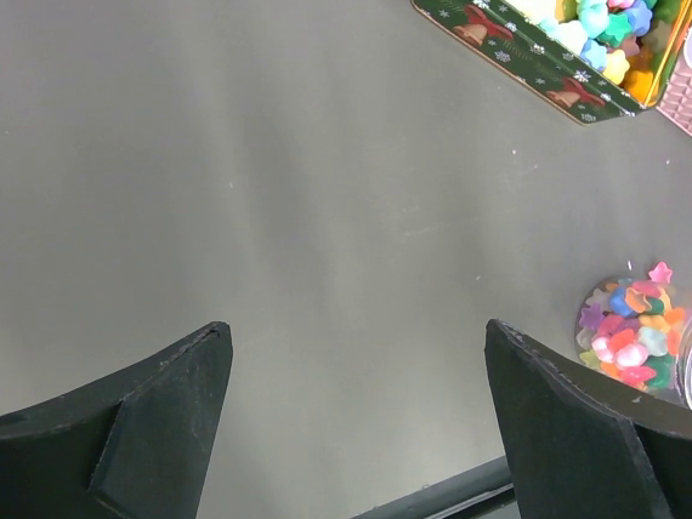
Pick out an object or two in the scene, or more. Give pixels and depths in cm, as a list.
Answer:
- green tin (505, 35): 29.0 cm

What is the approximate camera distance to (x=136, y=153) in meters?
0.266

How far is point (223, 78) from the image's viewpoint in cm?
27.6

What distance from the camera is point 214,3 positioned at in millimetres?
271

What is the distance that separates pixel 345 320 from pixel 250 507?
13.6cm

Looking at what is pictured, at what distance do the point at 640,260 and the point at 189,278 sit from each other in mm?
350

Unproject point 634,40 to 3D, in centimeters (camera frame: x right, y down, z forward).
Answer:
(20.8, -15.8, 33.9)

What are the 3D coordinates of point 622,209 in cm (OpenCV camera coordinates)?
(22.0, -4.0, 37.2)

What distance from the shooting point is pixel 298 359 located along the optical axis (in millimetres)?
304

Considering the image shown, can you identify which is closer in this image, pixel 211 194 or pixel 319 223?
pixel 211 194

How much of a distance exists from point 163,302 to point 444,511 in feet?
0.847

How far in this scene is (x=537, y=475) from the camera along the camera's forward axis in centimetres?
10.4

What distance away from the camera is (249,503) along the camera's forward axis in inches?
11.90

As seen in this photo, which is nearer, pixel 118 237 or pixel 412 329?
pixel 118 237

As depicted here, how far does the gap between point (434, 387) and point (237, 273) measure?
160 millimetres

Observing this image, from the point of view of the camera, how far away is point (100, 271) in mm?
265

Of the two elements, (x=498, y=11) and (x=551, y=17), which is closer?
(x=498, y=11)

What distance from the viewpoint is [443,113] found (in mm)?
319
